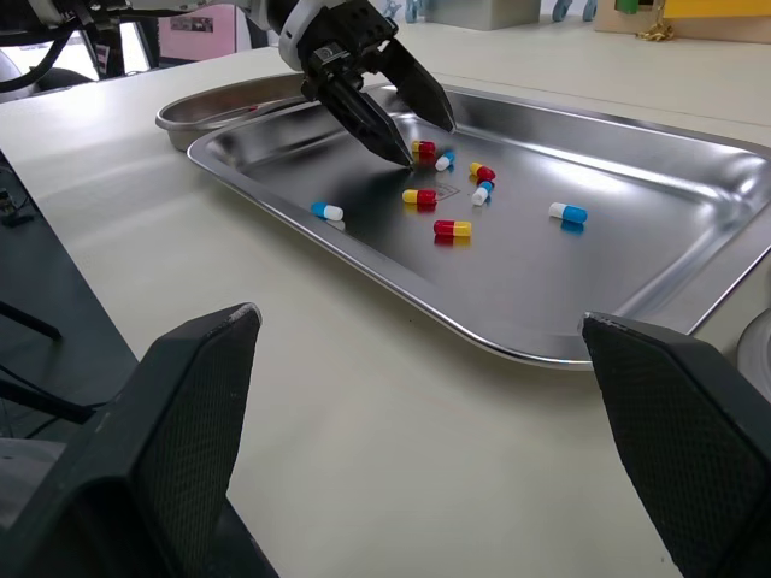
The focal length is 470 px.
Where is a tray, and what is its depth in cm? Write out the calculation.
Position in the image: (676, 199)
Edges: (211, 172), (745, 272)
Size in pixels = sqrt((745 - 211)^2 + (272 - 172)^2) = 543 px
True size ≈ 25.5 cm
Distance = focal length * true size / size in pixels = 470 * 25.5 / 543 = 22.1 cm
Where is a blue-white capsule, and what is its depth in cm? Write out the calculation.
Position in the image: (571, 213)
Edges: (549, 209), (587, 216)
Size in pixels = sqrt((587 - 549)^2 + (216 - 209)^2) = 39 px
True size ≈ 1.9 cm
Distance = focal length * true size / size in pixels = 470 * 1.9 / 39 = 22.9 cm
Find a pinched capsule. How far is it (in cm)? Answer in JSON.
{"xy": [480, 171], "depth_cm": 28.1}
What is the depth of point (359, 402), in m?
0.16
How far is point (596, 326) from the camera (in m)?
0.10
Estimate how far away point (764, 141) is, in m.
0.29
